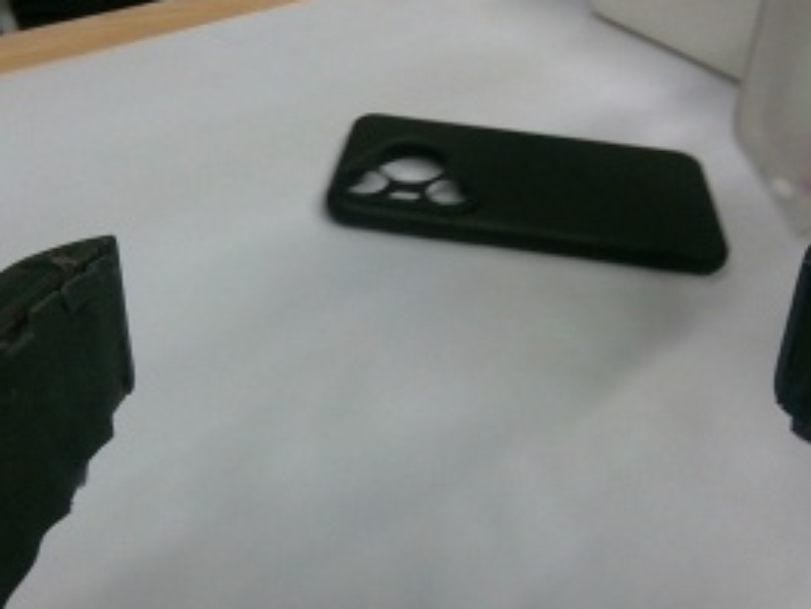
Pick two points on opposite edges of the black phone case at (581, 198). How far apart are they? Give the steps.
Actual size ≈ 16.1 cm
Edges: (339, 165), (718, 217)
Size in the image = √((718 − 339)² + (217 − 165)²) = 383 px
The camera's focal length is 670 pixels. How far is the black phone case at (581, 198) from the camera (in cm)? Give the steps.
Distance = focal length × actual size ÷ size in the image = 670 × 16.1 ÷ 383 = 28.2 cm
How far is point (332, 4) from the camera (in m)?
0.45
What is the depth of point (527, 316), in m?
0.24
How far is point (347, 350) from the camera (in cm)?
22.8
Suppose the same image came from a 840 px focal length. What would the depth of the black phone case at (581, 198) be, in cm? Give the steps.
Distance = focal length × actual size ÷ size in the image = 840 × 16.1 ÷ 383 = 35.3 cm
